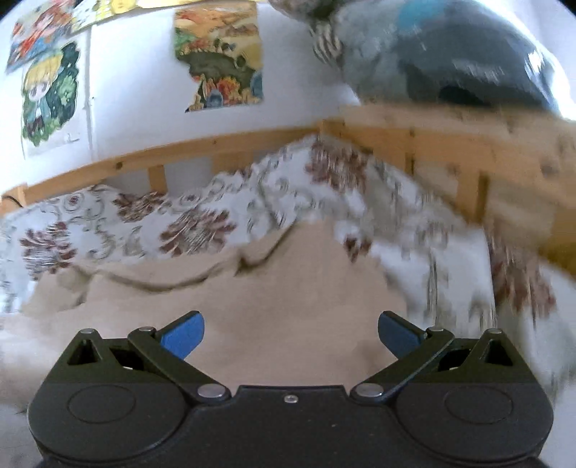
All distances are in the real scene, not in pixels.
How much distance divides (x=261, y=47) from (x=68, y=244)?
0.755 meters

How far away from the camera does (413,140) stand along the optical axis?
45.8cm

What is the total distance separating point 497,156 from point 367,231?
0.248 m

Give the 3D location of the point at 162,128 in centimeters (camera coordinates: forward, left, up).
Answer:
(65.9, 37.6, 34.7)

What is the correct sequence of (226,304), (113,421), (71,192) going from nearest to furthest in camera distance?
(113,421) → (226,304) → (71,192)

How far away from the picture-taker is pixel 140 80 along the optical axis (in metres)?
0.575

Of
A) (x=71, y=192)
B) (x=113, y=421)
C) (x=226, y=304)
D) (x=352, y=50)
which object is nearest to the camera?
(x=113, y=421)

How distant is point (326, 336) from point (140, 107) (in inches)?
30.30

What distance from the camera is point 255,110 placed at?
2.381 ft

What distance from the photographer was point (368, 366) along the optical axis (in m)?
0.225

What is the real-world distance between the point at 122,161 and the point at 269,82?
48.6 cm

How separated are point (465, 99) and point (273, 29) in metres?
0.640

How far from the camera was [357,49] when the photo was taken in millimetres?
424

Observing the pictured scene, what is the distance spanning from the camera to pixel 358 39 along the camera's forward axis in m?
0.407

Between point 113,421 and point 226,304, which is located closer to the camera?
point 113,421

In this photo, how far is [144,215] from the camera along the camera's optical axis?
0.598 m

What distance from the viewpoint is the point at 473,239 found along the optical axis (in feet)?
0.804

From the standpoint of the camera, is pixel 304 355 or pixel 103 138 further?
pixel 103 138

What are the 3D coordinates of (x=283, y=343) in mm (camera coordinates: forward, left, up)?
(273, 9, -102)

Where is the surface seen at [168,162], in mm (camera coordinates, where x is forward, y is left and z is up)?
(653, 337, 232)

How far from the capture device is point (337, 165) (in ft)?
1.854

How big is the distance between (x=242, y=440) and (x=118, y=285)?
15.32 inches

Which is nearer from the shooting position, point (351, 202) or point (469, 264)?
point (469, 264)
